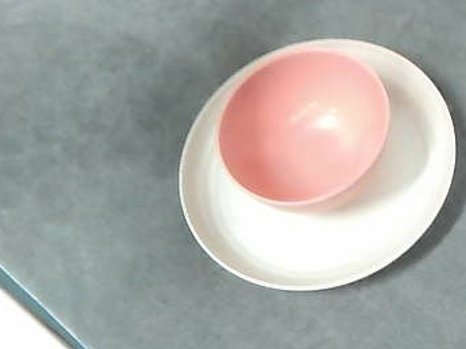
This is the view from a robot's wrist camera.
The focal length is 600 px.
To slip past the white plate at 331,244 without contact, should the gripper travel along the left or right part of the frame?
Answer:
left
Does a leftward nudge carry the white plate at 331,244 toward the centre or away from the centre of the image?
Answer:
toward the centre
